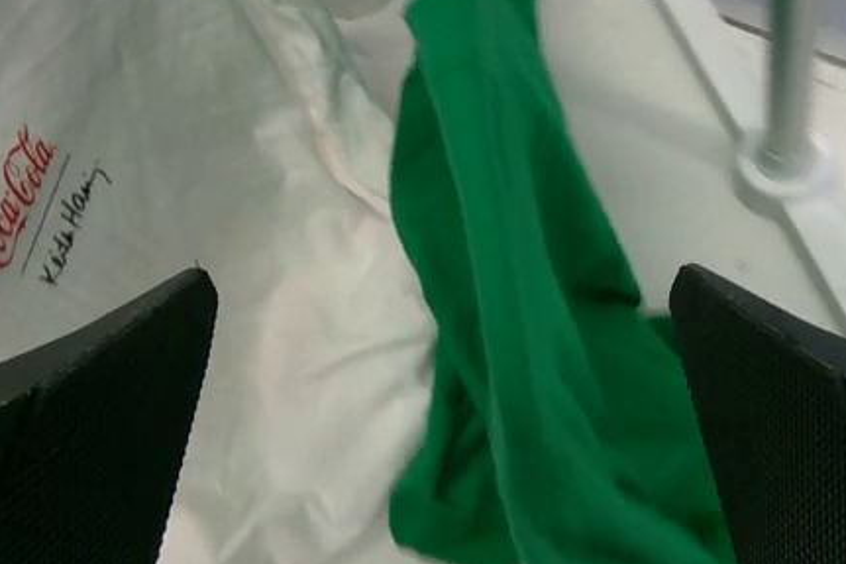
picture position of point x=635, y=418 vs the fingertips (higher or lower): Lower.
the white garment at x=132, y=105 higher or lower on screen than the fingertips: Higher.
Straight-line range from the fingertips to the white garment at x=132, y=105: 30.3 centimeters.
